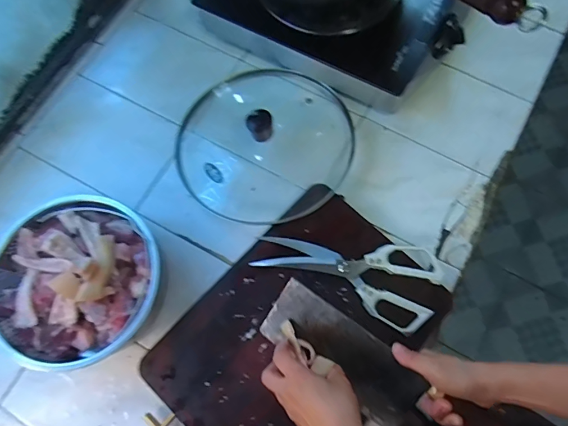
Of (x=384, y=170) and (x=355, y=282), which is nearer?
(x=355, y=282)

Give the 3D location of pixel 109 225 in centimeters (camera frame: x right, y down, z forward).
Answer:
(-23.2, 1.6, 57.9)

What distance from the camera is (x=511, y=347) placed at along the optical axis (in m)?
1.145

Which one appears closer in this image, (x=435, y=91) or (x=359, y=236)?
(x=359, y=236)

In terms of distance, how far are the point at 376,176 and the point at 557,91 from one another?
1151 millimetres

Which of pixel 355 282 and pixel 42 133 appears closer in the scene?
pixel 355 282

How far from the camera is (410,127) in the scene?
2.069 ft

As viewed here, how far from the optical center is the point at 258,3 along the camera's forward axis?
0.635m

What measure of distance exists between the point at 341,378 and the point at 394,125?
0.376m

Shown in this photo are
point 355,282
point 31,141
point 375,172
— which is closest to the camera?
point 355,282

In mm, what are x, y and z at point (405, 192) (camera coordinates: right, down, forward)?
(179, -30, 608)

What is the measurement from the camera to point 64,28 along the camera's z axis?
0.624 meters

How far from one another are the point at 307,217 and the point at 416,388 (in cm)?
25.1

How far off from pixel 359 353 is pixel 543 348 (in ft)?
3.102

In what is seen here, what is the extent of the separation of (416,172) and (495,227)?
0.826 meters

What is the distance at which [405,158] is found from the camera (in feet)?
2.043

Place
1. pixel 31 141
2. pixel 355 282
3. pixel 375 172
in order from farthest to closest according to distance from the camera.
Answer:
pixel 31 141, pixel 375 172, pixel 355 282

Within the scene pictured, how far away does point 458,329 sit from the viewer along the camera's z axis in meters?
1.166

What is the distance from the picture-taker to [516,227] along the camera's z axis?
4.194ft

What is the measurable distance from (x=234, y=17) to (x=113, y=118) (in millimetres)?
248

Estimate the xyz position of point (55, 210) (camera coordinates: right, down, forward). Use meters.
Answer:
(-0.294, -0.003, 0.563)

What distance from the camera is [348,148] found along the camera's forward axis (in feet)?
2.005

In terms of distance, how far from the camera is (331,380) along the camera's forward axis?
0.455 m
